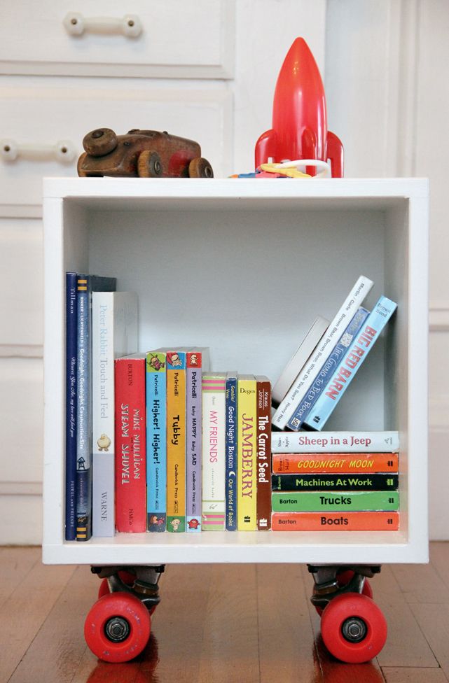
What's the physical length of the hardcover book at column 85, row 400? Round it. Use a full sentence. End to end, the hardcover book at column 85, row 400 spans about 25 cm.
